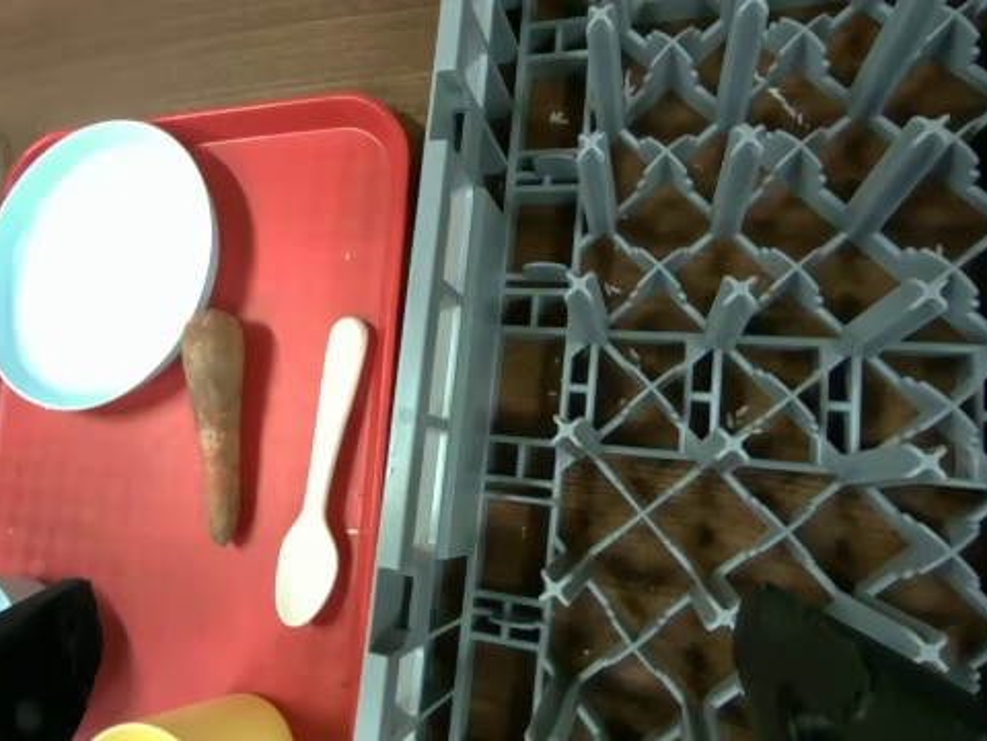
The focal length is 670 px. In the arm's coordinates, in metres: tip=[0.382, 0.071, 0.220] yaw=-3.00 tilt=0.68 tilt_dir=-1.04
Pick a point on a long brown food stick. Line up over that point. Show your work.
Long brown food stick: at (210, 338)
Going straight down, the gripper lands at: (564, 537)
Error right in the picture ≈ -0.180 m
Error up in the picture ≈ 0.100 m
Picture right, in the arm's axes = (cos(yaw), sin(yaw)) = (cos(-3.00), sin(-3.00)) = (-0.990, -0.141)
Picture up, in the arm's axes = (-sin(yaw), cos(yaw)) = (0.141, -0.990)
Move = error right * picture right + error up * picture up = -0.180 * (-0.990, -0.141) + 0.100 * (0.141, -0.990) = (0.192, -0.074) m
Target = tip + move = (0.382, 0.071) + (0.192, -0.074) = (0.574, -0.003) m
Distance to move = sqrt(0.192^2 + (-0.074)^2) = 0.206 m
Lined up before moving (within 0.02 m)? 0.206 >= 0.02, so no
